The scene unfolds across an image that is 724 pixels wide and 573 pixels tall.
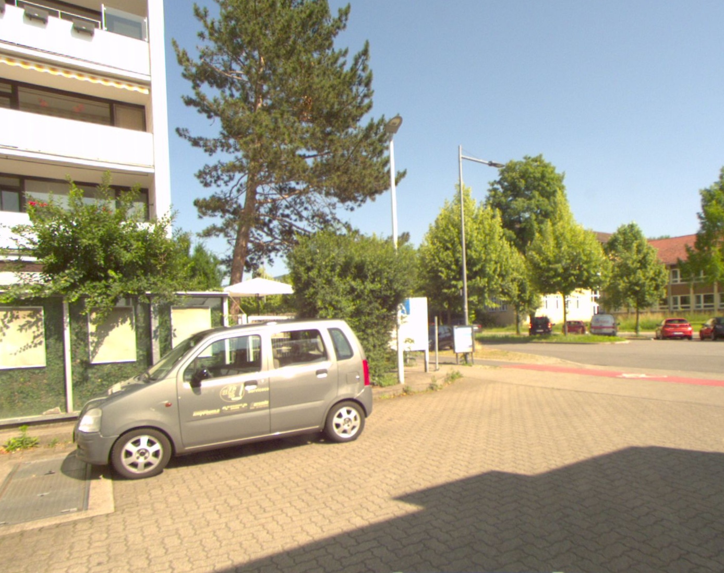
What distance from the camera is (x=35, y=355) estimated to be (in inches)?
281

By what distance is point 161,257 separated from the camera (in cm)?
789

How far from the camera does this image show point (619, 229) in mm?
55740

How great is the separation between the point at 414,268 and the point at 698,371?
11784 millimetres

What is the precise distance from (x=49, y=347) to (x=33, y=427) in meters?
1.15

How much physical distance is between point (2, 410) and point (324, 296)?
16.5 feet

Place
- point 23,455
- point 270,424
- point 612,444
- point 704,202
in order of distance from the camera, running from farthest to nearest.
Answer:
point 704,202
point 23,455
point 612,444
point 270,424

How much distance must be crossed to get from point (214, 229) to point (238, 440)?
10327 millimetres

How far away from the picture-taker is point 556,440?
20.7 ft

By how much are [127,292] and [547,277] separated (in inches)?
955

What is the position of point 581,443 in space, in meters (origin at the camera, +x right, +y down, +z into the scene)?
(3.02, 2.14, 6.06)

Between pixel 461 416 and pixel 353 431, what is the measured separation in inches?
116

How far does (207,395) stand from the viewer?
5.32m

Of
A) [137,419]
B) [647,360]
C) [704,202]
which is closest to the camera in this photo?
[137,419]

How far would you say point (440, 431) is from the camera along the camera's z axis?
7367mm

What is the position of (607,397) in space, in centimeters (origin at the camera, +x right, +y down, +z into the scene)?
(537, 238, 968)

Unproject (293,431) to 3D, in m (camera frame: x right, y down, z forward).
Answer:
(-0.80, 1.76, 5.71)

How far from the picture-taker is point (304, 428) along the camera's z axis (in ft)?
18.8

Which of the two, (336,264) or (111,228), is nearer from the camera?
(111,228)

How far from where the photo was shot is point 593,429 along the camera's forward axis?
681 centimetres

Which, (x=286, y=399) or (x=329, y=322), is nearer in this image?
(x=286, y=399)

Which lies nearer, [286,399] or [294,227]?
[286,399]

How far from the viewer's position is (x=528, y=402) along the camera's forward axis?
9.22 m
